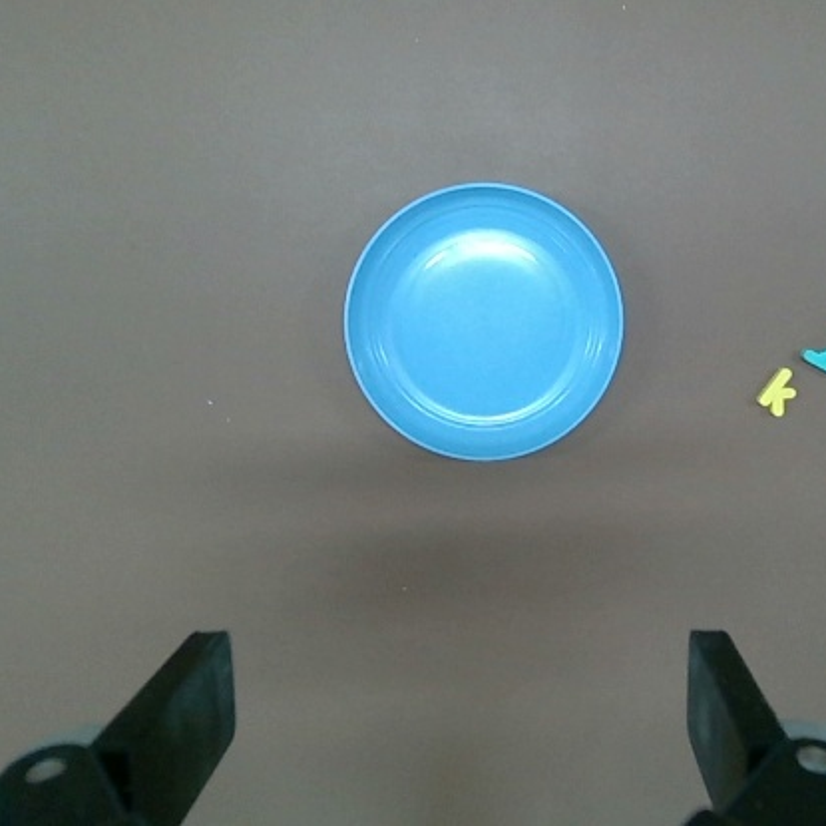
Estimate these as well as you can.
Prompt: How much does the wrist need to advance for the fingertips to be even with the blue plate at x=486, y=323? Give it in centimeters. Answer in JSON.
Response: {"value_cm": 40.9}

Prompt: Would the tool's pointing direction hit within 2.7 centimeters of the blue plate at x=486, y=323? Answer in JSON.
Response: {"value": false}

